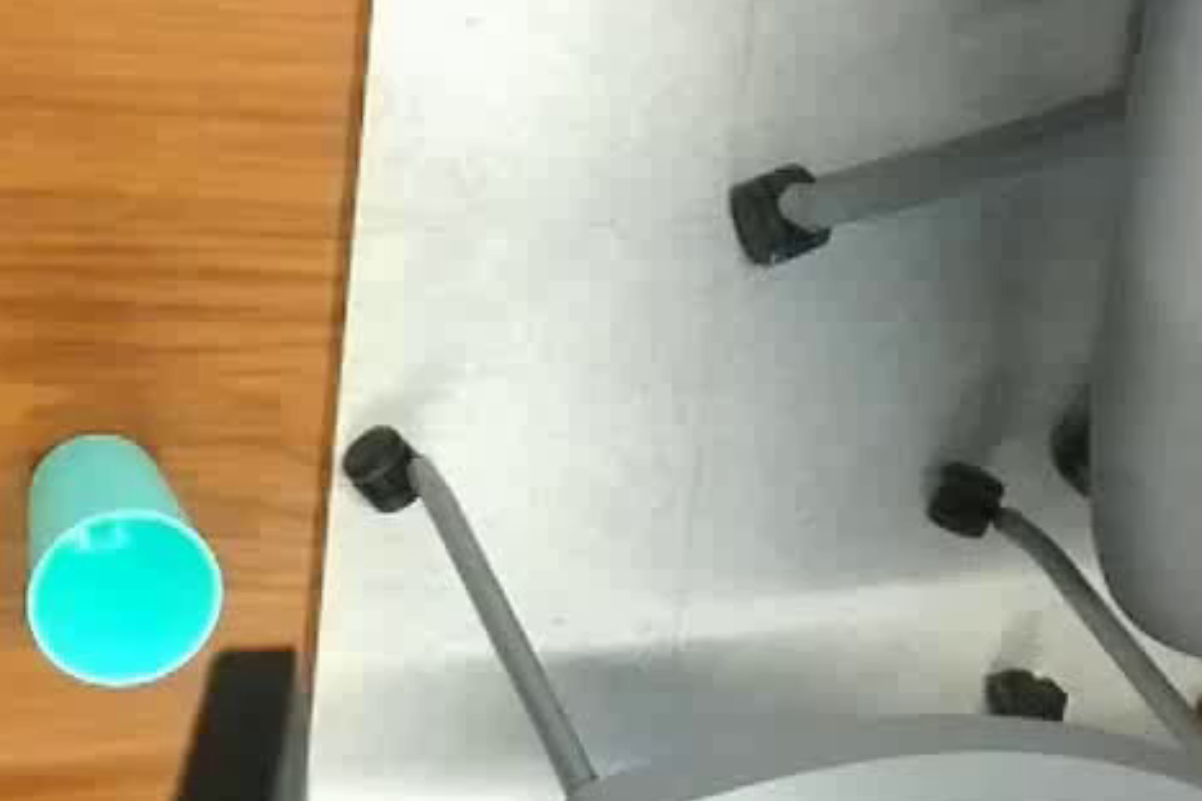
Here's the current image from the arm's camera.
Q: Were the photo reflected across its vertical midline, where would the blue cup end up, left or right?
A: right
Q: To keep the blue cup in the shot while discarding one half, left or right, which half goes?
A: right
